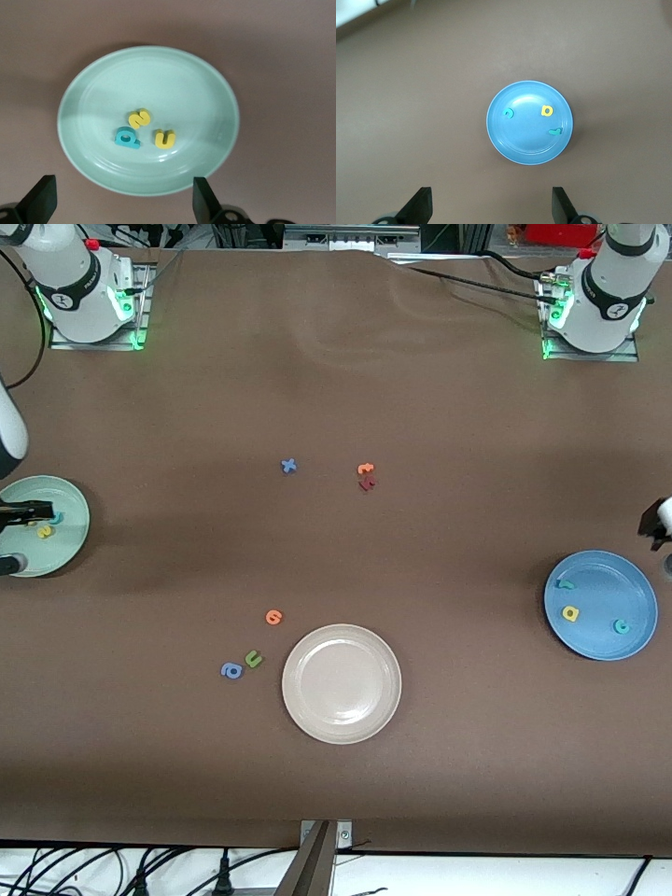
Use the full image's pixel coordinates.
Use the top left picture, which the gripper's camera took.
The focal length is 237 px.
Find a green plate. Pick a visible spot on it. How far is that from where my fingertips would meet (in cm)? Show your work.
Where the fingertips would meet: at (126, 182), depth ~ 16.4 cm
Green plate: at (190, 92), depth ~ 26.0 cm
Forward = object depth - fingertip depth = 26.0 - 16.4 = 9.6 cm
Right of the fingertips ~ 6.3 cm
Down from the fingertips ~ -6.4 cm
Straight-line distance = sqrt(forward**2 + right**2 + down**2) = sqrt(9.6**2 + 6.3**2 + (-6.4)**2) = 13.1 cm
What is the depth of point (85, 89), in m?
0.250
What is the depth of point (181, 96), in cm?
26.3
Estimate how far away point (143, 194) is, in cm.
30.7
